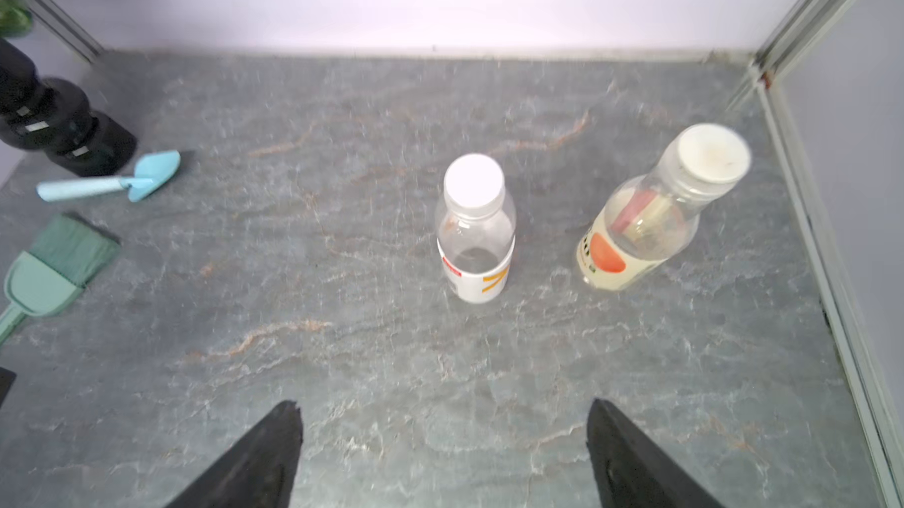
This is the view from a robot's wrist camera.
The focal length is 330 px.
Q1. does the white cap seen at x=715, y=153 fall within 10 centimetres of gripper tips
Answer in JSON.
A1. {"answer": false}

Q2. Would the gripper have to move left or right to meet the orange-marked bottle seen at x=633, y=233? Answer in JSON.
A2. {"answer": "right"}

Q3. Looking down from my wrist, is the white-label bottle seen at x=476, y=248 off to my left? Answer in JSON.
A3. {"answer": false}

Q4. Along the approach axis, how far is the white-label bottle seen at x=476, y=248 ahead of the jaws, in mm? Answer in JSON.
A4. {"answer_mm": 155}

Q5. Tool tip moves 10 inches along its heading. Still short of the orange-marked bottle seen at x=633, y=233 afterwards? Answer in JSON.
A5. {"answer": false}

